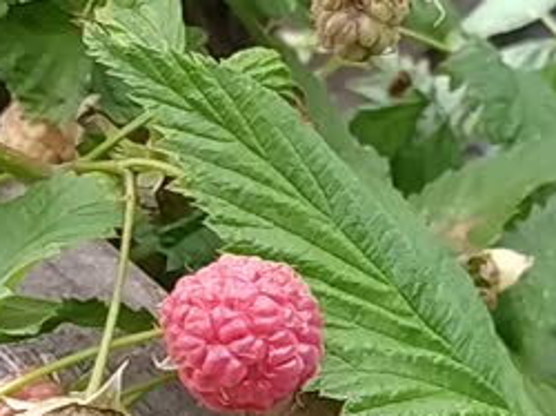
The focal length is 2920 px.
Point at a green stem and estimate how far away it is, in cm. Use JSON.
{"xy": [32, 379], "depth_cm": 34.5}
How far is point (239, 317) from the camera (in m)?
0.33
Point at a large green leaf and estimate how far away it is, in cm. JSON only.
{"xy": [356, 279], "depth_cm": 35.0}
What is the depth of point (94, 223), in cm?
35.9
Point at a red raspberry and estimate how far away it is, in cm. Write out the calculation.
Pixel: (243, 334)
Edge pixels: (167, 299), (316, 370)
Span in the image = √((316 - 167)² + (370 - 299)²) = 165 px
Actual span ≈ 1.9 cm
Distance = focal length · actual span / span in the image = 2920 · 1.9 / 165 = 33.6 cm
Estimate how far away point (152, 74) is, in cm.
33.7
